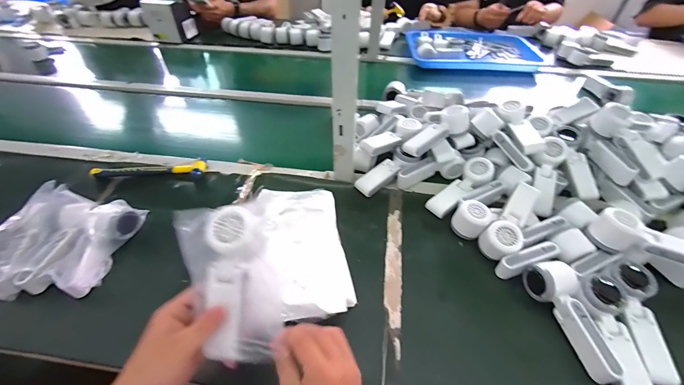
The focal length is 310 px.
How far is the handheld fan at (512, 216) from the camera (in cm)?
56.3
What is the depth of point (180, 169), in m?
0.675
